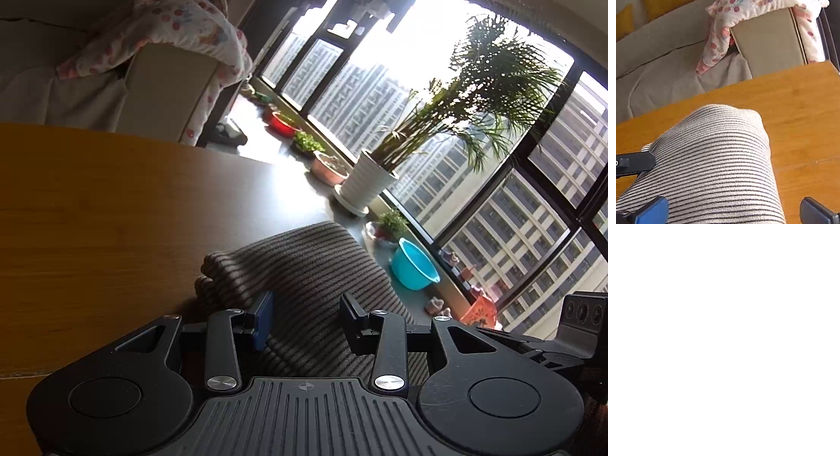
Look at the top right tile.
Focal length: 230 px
depth to the wooden counter at (823, 127): 272 millimetres
deeper object, the spot at (677, 114) vs the spot at (678, 172): The spot at (677, 114)
the striped knit garment at (711, 184) distance from lens: 157 millimetres
the spot at (819, 75) or the spot at (654, 103) nearer camera: The spot at (819, 75)
